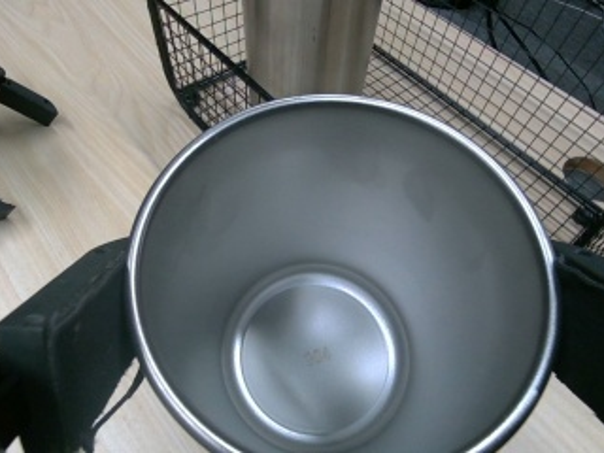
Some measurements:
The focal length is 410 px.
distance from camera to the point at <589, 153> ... 375 mm
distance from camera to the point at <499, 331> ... 89 mm
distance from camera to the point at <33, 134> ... 339 mm
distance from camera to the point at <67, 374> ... 61 mm
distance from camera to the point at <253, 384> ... 109 mm
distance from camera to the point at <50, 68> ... 383 mm
